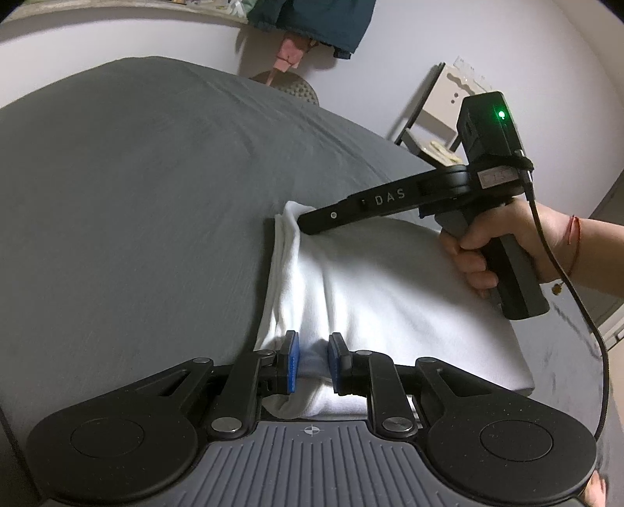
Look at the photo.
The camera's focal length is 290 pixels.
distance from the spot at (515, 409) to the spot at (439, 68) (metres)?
1.87 meters.
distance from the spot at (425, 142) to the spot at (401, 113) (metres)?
0.27 meters.
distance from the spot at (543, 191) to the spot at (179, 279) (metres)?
2.50 meters.
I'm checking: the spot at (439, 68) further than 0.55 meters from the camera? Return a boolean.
True
